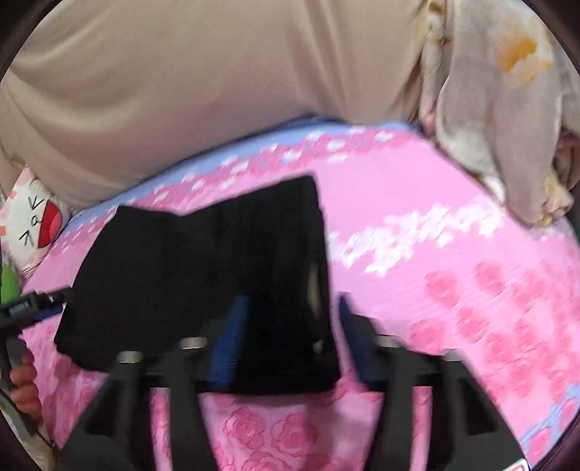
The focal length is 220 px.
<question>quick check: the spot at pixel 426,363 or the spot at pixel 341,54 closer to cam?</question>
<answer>The spot at pixel 426,363 sits closer.</answer>
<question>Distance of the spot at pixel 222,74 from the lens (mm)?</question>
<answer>Depth: 319 mm.</answer>
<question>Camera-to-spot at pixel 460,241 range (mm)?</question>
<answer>I'd estimate 185 mm.</answer>
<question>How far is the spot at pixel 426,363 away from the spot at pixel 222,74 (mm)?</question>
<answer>It comes to 477 mm.</answer>
